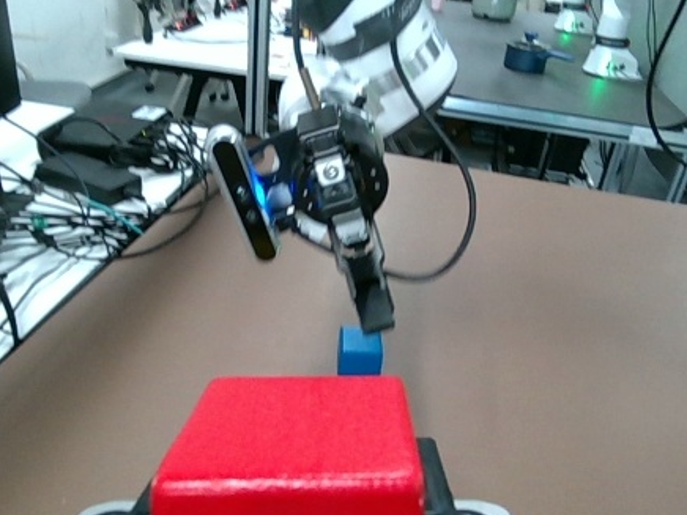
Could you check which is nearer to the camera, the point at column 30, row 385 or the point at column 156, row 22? point at column 30, row 385
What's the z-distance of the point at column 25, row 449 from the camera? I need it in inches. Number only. 24.2
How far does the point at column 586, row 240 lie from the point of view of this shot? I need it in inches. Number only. 44.8
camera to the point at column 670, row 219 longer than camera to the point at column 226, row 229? yep
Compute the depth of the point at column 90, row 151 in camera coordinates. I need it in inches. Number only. 47.0
